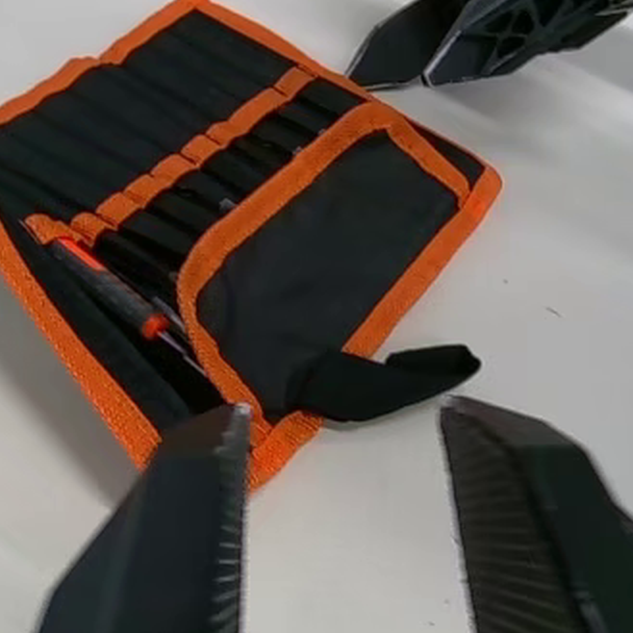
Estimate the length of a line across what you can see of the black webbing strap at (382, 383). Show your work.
Real size ≈ 5.7 cm
Edges: (288, 388), (465, 379)
Size in pixels = √((465 − 288)² + (388 − 379)²) = 177 px
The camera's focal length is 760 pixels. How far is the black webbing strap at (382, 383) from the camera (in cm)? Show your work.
Depth = focal length × real size / size in pixels = 760 × 5.7 / 177 = 24.5 cm
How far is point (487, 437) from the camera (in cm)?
8.3
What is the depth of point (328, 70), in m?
0.318
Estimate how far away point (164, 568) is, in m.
0.064
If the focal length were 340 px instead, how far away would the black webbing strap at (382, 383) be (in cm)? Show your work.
Depth = focal length × real size / size in pixels = 340 × 5.7 / 177 = 10.9 cm
